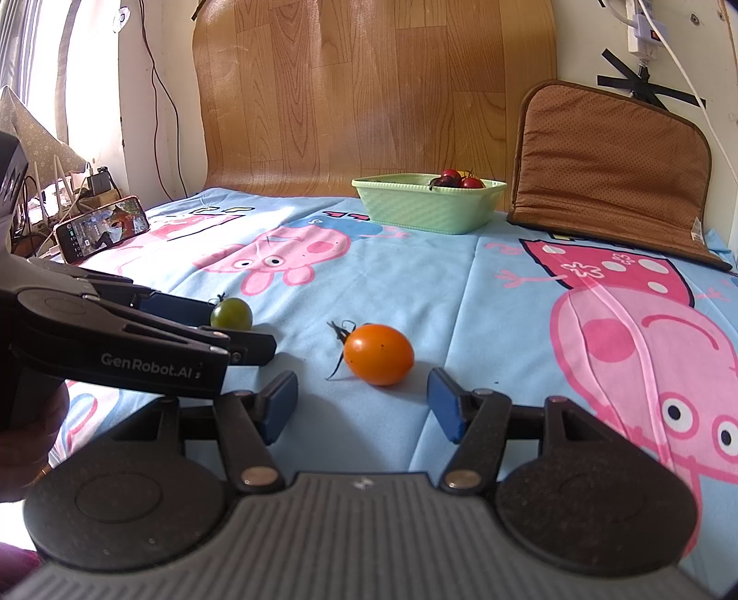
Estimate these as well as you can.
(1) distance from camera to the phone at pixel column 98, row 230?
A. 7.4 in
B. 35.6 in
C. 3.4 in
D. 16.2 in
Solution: D. 16.2 in
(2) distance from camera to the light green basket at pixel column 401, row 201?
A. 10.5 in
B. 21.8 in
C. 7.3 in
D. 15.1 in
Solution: D. 15.1 in
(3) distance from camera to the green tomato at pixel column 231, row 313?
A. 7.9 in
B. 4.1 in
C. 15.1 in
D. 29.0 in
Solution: A. 7.9 in
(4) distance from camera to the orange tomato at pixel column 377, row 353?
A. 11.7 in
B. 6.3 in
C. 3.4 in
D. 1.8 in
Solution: B. 6.3 in
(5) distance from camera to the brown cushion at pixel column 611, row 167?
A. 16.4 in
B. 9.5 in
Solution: A. 16.4 in
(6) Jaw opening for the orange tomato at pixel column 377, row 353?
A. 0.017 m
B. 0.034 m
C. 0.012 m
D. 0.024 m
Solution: B. 0.034 m
